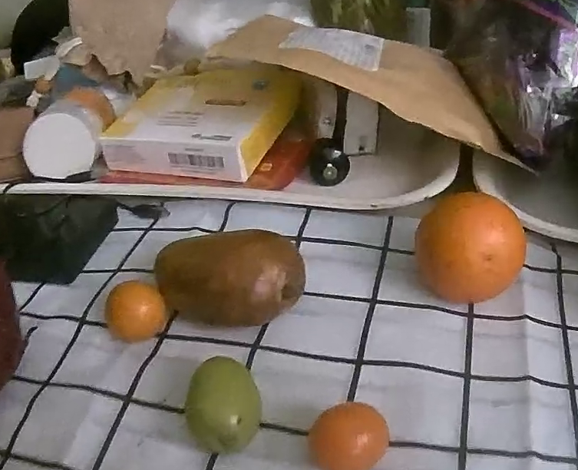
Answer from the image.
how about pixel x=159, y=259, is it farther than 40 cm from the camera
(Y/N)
N
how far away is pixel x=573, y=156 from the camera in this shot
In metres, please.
I'd estimate 0.309 m.
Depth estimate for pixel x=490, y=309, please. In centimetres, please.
That's 26.0 cm.
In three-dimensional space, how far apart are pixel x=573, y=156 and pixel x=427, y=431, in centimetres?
Around 19.8 cm.
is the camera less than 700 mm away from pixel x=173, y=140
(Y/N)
Y
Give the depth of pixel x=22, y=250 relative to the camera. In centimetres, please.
That's 32.4 cm.
